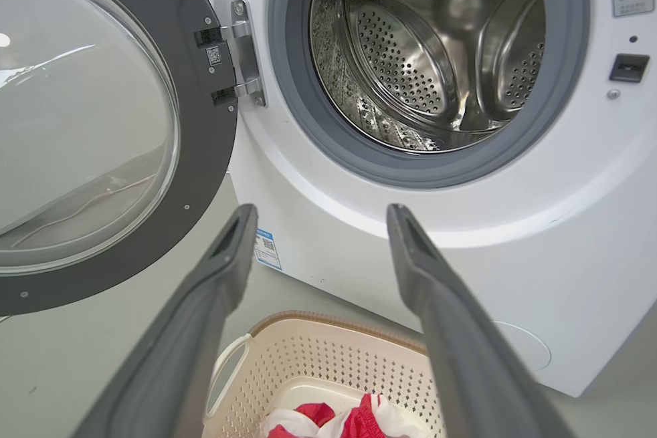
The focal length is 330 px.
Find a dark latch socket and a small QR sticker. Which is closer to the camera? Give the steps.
Dark latch socket: at (629, 67), depth ≈ 25.7 cm
Small QR sticker: at (214, 56), depth ≈ 41.9 cm
Compare the depths: 25.7 < 41.9
Answer: dark latch socket
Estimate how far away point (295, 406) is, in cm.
51.2
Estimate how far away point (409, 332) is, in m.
0.59
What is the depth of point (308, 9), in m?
0.44
